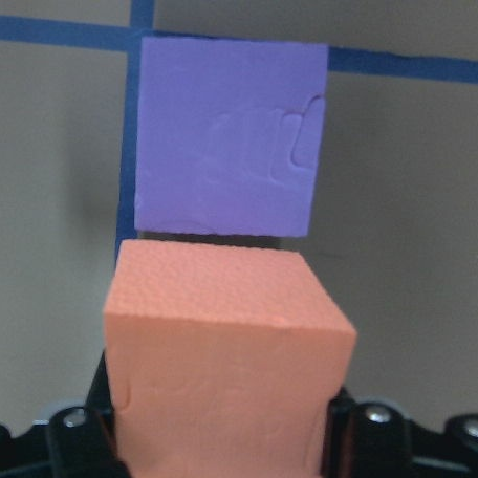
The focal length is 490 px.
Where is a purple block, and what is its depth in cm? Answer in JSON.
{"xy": [229, 135], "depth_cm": 15.5}
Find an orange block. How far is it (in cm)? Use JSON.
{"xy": [224, 367], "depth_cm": 11.7}
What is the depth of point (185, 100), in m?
0.153
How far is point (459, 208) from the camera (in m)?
0.224
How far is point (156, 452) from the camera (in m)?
0.124
